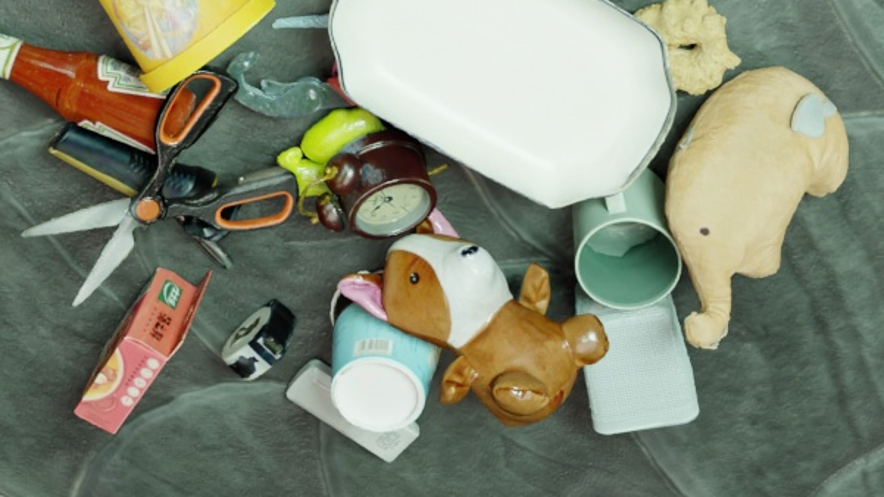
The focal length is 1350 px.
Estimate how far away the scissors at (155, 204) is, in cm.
108.6
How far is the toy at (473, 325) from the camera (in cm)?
109.7
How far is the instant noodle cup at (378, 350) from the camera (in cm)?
116.6
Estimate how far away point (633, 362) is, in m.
1.111
